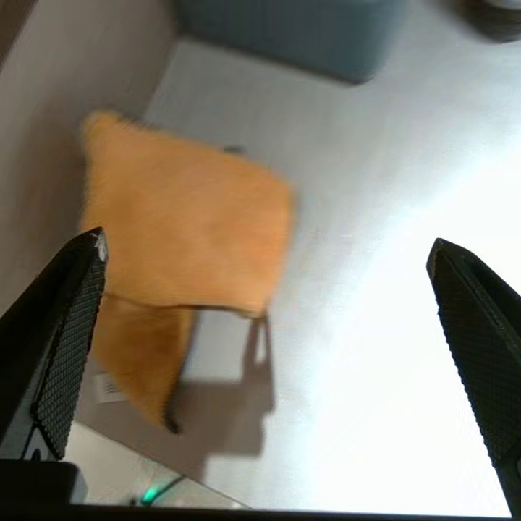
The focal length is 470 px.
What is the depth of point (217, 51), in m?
0.38
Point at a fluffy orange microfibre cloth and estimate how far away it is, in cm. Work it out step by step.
Location: (190, 205)
Edges: (118, 385), (201, 143)
Apparent span = sqrt((201 - 118)**2 + (385 - 143)**2) = 256 px
Actual span ~ 17.3 cm
Distance = focal length * actual span / apparent span = 470 * 17.3 / 256 = 31.8 cm
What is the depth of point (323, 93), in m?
0.36
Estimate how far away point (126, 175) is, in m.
0.28
